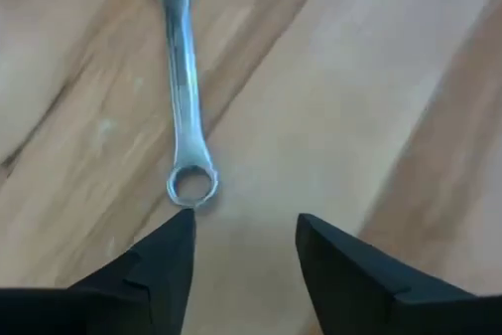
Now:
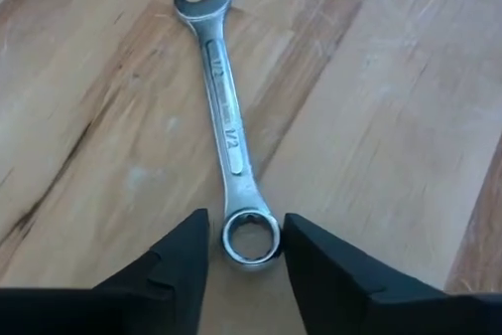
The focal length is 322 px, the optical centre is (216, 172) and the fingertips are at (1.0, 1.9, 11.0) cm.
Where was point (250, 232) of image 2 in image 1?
[194, 179]
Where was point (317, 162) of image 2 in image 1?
[263, 119]
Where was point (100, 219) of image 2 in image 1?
[71, 164]
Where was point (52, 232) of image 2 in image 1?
[30, 173]
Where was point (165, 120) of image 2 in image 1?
[132, 81]
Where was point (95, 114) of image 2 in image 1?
[74, 74]
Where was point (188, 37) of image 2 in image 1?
[157, 9]
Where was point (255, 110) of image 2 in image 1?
[212, 74]
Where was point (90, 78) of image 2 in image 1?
[72, 40]
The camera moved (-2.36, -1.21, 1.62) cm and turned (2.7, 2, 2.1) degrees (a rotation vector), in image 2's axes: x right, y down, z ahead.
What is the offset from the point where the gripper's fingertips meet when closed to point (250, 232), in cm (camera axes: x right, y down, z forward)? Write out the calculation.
Match in image 1: (194, 179)
Lens distortion: small
With the camera's turn undone = (194, 179) rotated by (-2.7, -2, -2.1) degrees = (183, 195)
Shift in x = 183 - 250 = -67 px
Pixels from centre = 183 - 216 = -33 px
Depth = (focal length × move right - pixels from centre × move ahead) / shift = (322 × (-2.36) - (-33) × 1.62) / (-67) = (-759.92 - (-53.46)) / (-67) = -706.46 / (-67) = 10.5 cm
Right of the camera = (x - centre x) × depth / focal length = (250 - 216) × 10.5 / 322 = 1.1 cm
Down from the camera = (y - centre y) × depth / focal length = (232 - 172) × 10.5 / 322 = 2.0 cm
From the fingertips = (right, down, depth) - fingertips = (1.1, 2.0, 10.5) - (1.0, 1.9, 11.0) = (0.1, 0.1, -0.5) cm
Would the fingertips close on that exact spot? yes
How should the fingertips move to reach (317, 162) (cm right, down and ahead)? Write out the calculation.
Match in image 1: (263, 119)
Lens distortion: small
With the camera's turn undone = (263, 119) rotated by (-2.7, -2, -2.1) degrees = (250, 133)
Shift in x = 250 - 317 = -67 px
Pixels from centre = 250 - 216 = 34 px
Depth = (focal length × move right - pixels from centre × move ahead) / shift = (322 × (-2.36) - 34 × 1.62) / (-67) = (-759.92 - 55.08) / (-67) = -815 / (-67) = 12.2 cm
Right of the camera = (x - centre x) × depth / focal length = (317 - 216) × 12.2 / 322 = 3.8 cm
Down from the camera = (y - centre y) × depth / focal length = (162 - 172) × 12.2 / 322 = -0.4 cm
From the fingertips = (right, down, depth) - fingertips = (3.8, -0.4, 12.2) - (1.0, 1.9, 11.0) = (2.8, -2.3, 1.2) cm
Would the fingertips close on that exact spot? no
